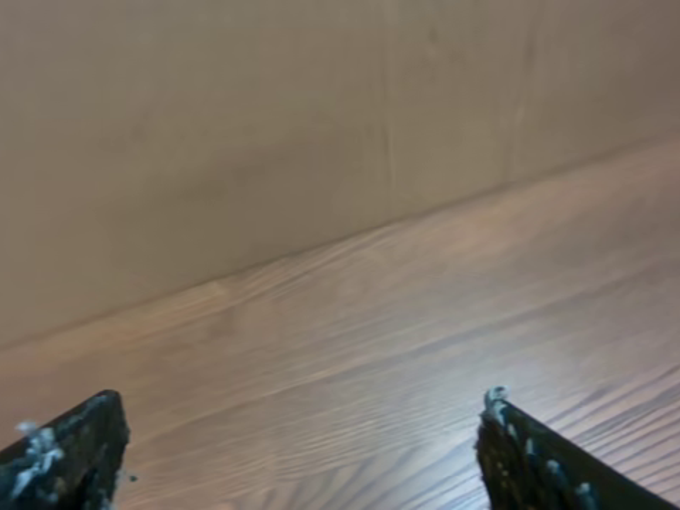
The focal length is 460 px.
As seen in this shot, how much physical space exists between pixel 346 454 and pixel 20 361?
0.43 m

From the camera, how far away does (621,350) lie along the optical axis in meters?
0.46

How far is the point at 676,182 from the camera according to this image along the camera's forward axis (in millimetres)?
560

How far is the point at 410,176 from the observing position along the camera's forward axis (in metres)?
0.53

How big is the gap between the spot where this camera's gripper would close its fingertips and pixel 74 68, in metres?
0.35

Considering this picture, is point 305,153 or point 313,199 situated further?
point 313,199

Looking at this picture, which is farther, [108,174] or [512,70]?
[512,70]

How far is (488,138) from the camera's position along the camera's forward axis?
0.52 meters

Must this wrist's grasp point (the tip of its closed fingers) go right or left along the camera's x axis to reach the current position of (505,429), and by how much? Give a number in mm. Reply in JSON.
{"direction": "right", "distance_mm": 38}

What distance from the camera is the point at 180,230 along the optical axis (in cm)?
49.3

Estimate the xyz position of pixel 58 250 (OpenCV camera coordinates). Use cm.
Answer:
(-29.8, -0.5, 46.6)

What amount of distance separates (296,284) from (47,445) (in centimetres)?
49.2

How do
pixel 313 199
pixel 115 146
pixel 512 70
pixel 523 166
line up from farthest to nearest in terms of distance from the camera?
pixel 523 166, pixel 313 199, pixel 512 70, pixel 115 146

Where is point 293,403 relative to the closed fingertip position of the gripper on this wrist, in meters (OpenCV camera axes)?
(-0.041, 0.120, 0.383)

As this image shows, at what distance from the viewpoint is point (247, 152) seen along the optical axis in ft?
1.44

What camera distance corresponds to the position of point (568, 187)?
578 mm

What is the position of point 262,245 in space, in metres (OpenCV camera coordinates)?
(-0.094, -0.011, 0.553)

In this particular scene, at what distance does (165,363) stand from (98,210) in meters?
0.19

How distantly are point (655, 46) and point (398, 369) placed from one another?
0.42m

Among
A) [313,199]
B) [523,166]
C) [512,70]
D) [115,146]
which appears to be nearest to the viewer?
[115,146]

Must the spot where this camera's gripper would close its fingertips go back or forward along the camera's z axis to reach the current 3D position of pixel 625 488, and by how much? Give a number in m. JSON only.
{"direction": "back", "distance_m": 0.032}

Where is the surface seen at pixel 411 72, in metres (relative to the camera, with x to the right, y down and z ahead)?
(0.064, -0.166, 0.424)

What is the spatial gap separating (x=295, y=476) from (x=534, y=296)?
1.012ft

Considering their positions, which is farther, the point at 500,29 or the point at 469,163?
the point at 469,163

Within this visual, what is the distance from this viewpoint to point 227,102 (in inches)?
15.42

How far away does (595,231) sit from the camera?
539 millimetres

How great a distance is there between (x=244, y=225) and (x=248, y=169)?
0.08 meters
